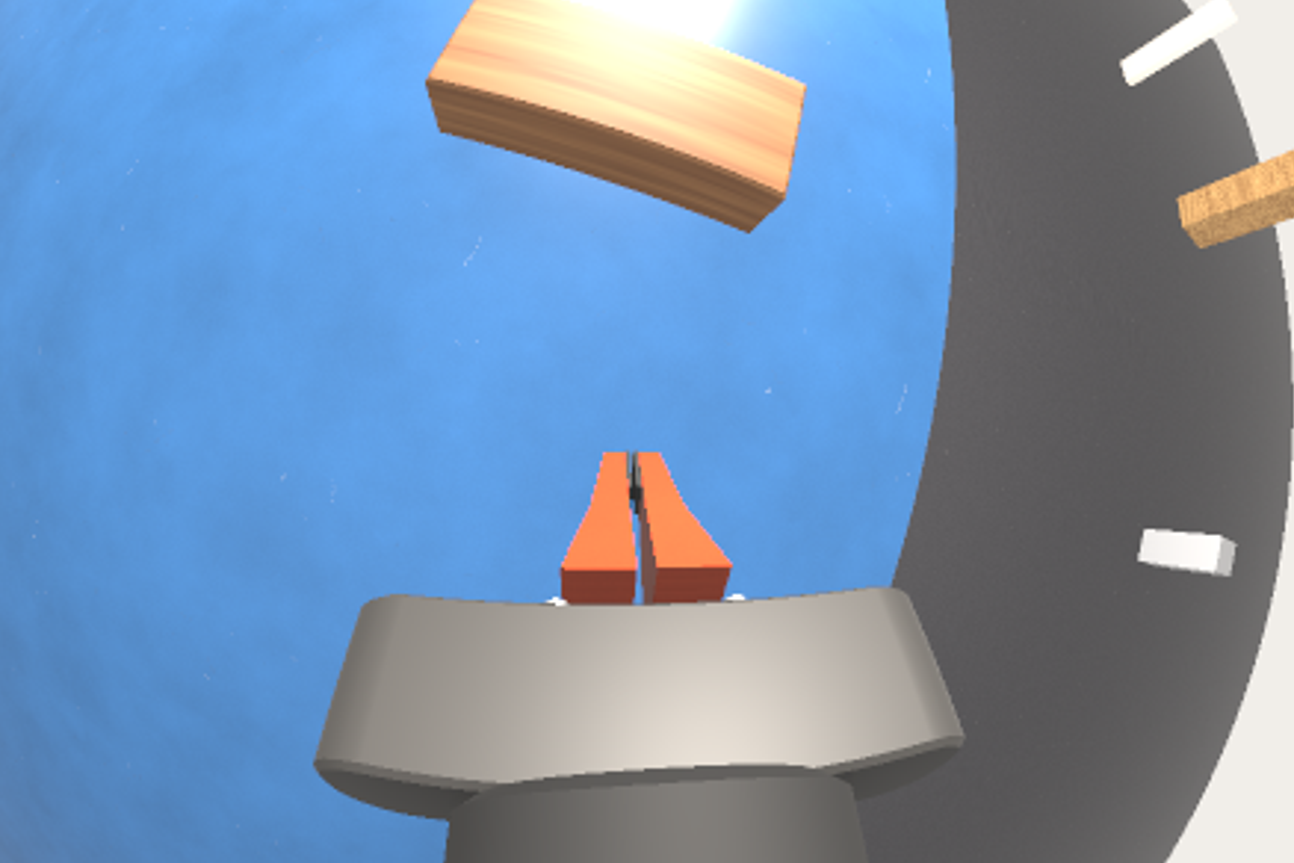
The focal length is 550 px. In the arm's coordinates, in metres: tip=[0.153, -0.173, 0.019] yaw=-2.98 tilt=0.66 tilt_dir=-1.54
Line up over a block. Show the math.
Block: at (618, 101)
Spot straight below the gripper: (616, 460)
Error right in the picture ≈ -0.004 m
Error up in the picture ≈ 0.109 m
Picture right, in the arm's axes = (cos(yaw), sin(yaw)) = (cos(-2.98), sin(-2.98)) = (-0.987, -0.161)
Picture up, in the arm's axes = (-sin(yaw), cos(yaw)) = (0.161, -0.987)
Move = error right × picture right + error up × picture up = -0.004 × (-0.987, -0.161) + 0.109 × (0.161, -0.987) = (0.021, -0.107) m
Goal = tip + move = (0.153, -0.173) + (0.021, -0.107) = (0.174, -0.280) m
Length of the move = √(0.021² + (-0.107)²) = 0.109 m
Lined up before moving (within 0.02 m)? 0.109 ≥ 0.02, so no
